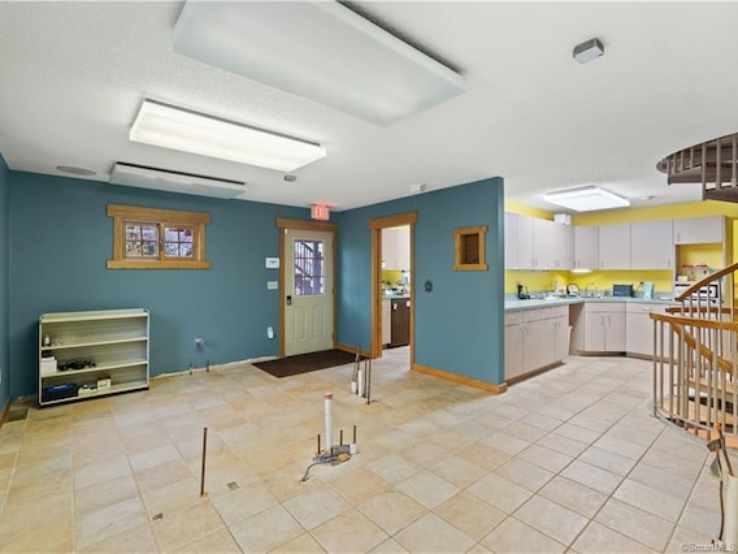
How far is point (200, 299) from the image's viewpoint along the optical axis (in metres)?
5.23

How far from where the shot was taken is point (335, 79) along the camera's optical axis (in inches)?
76.3

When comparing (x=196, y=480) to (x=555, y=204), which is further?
(x=555, y=204)

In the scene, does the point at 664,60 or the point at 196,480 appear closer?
the point at 664,60

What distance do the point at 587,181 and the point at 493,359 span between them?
2.35 metres

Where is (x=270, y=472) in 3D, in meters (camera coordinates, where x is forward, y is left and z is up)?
(2.61, 0.66, -1.31)

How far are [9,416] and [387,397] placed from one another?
352 cm

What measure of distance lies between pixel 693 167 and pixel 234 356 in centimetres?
568

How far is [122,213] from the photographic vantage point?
183 inches

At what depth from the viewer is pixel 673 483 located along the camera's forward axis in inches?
95.6

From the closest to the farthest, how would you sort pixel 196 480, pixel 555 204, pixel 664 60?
1. pixel 664 60
2. pixel 196 480
3. pixel 555 204

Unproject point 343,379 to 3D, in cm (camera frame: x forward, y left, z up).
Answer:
(480, 31, -126)

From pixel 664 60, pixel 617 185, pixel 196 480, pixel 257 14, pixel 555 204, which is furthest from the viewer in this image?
pixel 555 204

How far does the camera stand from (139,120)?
8.54 ft

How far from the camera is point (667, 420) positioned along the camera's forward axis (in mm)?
3433

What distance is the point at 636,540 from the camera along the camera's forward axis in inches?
75.5

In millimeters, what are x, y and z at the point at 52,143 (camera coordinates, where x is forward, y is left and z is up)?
(3239, 2612, 1100)

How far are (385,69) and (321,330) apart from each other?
505 cm

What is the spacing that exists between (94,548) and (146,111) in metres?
2.45

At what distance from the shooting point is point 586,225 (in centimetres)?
662

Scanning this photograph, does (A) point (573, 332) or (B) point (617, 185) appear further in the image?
(A) point (573, 332)

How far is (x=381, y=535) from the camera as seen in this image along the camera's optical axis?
198 centimetres

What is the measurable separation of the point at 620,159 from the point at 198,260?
501cm
